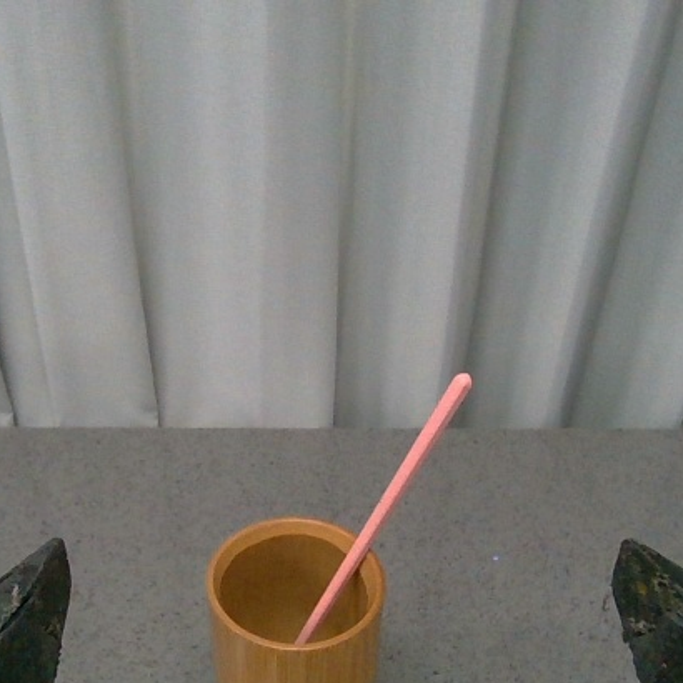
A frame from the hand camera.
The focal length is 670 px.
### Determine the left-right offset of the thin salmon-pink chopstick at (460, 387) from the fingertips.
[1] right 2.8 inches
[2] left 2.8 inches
[1]

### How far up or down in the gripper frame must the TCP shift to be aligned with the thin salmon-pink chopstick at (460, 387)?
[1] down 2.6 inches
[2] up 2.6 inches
[1]

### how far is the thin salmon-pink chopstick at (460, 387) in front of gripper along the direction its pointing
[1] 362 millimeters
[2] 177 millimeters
[2]

